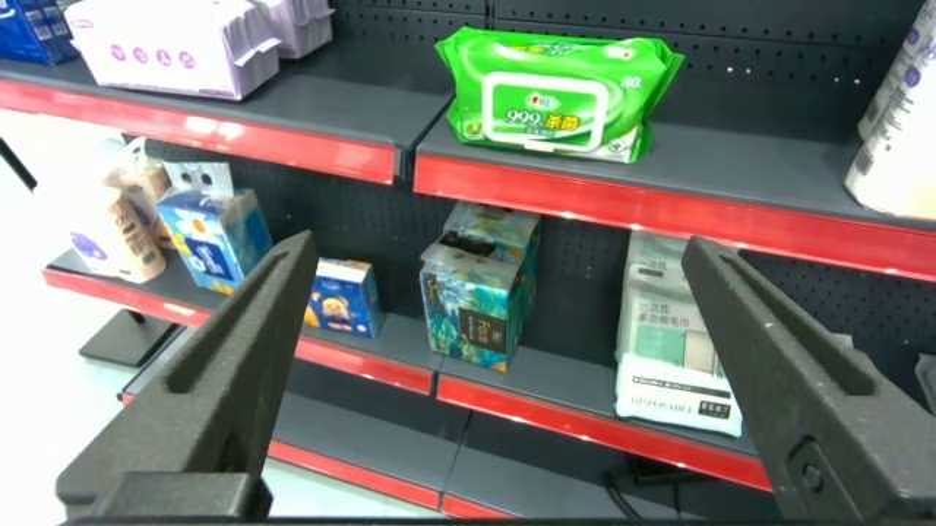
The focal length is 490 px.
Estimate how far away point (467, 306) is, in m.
0.678
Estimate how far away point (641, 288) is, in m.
0.732
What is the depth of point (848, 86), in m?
0.590
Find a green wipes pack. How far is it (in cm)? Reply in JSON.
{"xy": [559, 91], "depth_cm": 43.0}
